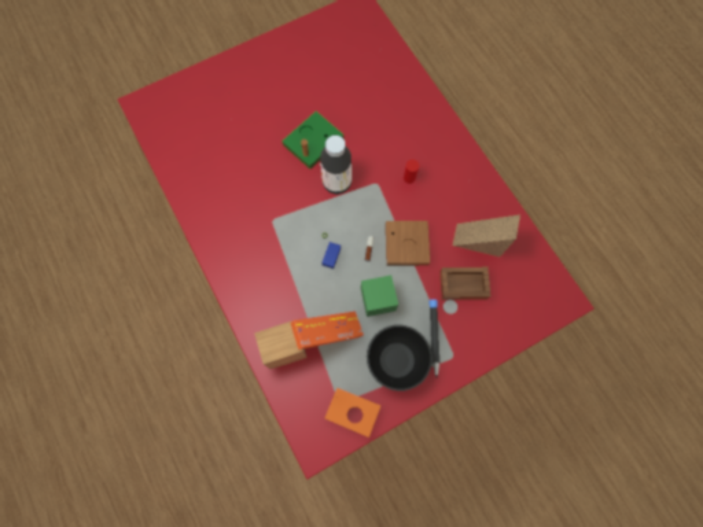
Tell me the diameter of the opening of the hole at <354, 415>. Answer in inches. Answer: 1.0
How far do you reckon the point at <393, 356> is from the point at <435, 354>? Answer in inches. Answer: 2.7
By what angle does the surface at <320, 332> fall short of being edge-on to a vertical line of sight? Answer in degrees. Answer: 52
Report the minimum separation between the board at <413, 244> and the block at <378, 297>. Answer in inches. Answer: 1.2
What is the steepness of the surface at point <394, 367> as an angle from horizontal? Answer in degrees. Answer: 1
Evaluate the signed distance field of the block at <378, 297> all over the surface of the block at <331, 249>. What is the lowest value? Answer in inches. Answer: 2.2
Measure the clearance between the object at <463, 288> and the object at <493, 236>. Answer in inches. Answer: 1.2
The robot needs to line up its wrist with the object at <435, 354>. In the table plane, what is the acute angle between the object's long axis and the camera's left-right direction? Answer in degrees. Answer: 90
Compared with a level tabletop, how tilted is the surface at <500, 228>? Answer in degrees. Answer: 48
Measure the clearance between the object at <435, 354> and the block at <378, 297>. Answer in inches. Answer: 2.2
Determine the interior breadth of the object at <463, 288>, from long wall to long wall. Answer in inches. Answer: 1.4
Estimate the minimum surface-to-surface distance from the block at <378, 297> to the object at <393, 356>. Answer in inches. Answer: 1.1
